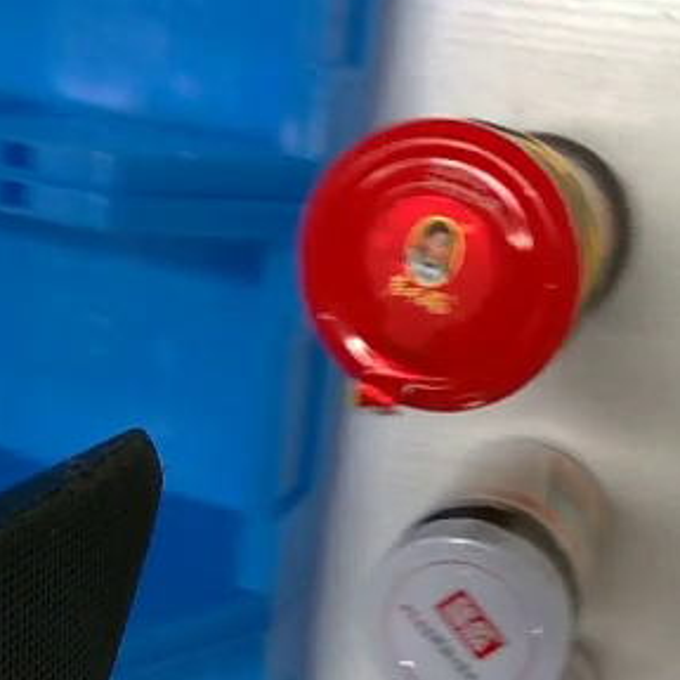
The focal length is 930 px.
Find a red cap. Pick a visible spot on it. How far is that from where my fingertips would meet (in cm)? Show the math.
Where the fingertips would meet: pixel (429, 457), depth ≈ 14.9 cm
Red cap: pixel (437, 239), depth ≈ 20.3 cm
Ahead = object depth - fingertip depth = 20.3 - 14.9 = 5.4 cm
Right of the fingertips ≈ 0.0 cm
Down from the fingertips ≈ -4.2 cm
Straight-line distance = √(ahead² + right² + down²) = √(5.4² + 0.0² + (-4.2)²) = 6.8 cm
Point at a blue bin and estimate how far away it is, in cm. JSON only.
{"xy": [46, 31], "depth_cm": 36.4}
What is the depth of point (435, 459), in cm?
36.0
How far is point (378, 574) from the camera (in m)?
0.270
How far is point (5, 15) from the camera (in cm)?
36.7
